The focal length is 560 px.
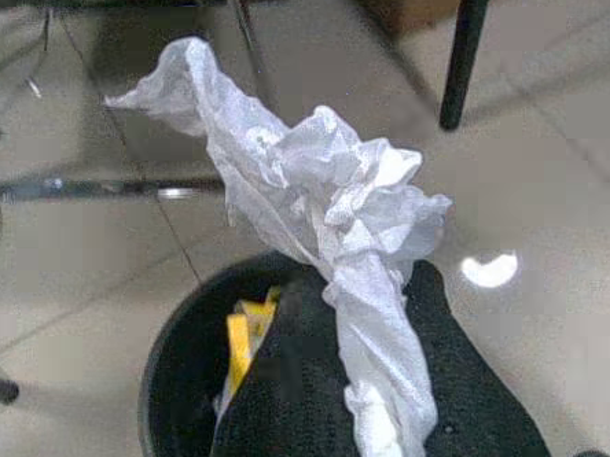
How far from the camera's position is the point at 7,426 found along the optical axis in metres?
0.68

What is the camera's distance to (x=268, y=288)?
1.576 feet

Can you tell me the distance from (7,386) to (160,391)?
1.166 feet

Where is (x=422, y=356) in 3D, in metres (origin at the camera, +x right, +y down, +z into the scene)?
(0.013, 0.014, 0.061)

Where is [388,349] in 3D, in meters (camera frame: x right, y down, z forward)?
(0.009, 0.013, 0.060)

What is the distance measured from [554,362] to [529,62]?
1.477ft

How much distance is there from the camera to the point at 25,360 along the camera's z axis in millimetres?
719

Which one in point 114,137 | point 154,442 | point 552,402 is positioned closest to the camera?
point 154,442

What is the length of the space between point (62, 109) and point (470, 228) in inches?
25.16

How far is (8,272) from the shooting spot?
776mm

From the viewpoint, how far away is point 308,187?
80 mm

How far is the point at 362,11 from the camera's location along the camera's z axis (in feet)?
2.92

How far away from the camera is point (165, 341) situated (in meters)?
0.44

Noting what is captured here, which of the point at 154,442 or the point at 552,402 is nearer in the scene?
the point at 154,442

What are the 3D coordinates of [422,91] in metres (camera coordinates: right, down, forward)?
(0.173, -0.201, 0.830)

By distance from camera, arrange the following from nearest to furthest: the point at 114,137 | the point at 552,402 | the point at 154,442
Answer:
the point at 154,442 → the point at 552,402 → the point at 114,137

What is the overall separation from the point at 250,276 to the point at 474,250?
37.5 cm

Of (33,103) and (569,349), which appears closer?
(569,349)

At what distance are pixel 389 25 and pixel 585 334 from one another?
529 mm

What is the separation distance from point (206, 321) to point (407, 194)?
1.371 ft

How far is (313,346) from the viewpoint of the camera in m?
0.06

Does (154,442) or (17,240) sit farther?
(17,240)

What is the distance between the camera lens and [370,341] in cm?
6.1
